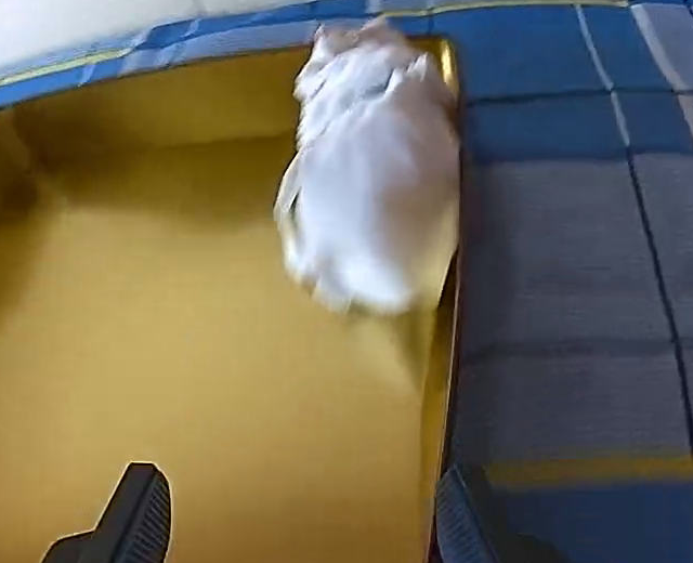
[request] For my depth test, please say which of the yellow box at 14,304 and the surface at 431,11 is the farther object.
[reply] the surface at 431,11
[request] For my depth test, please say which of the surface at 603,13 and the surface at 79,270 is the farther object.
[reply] the surface at 603,13
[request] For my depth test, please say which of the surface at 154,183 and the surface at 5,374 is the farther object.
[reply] the surface at 154,183
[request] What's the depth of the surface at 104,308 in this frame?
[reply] approximately 31.0 centimetres
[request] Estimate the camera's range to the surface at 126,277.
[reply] approximately 31.9 centimetres
